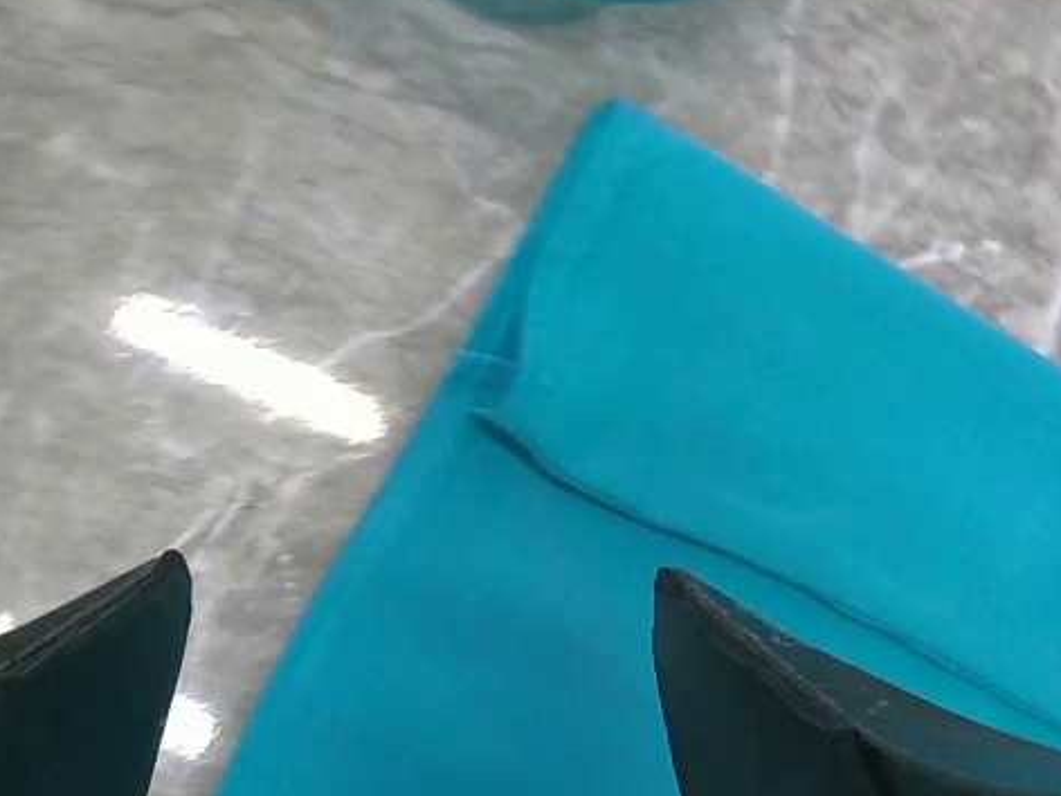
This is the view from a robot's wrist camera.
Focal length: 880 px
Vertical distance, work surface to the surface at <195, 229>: 0.0 centimeters
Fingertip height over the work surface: 13.8 centimeters
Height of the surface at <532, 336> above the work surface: 1.5 centimeters
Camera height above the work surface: 28.7 centimeters
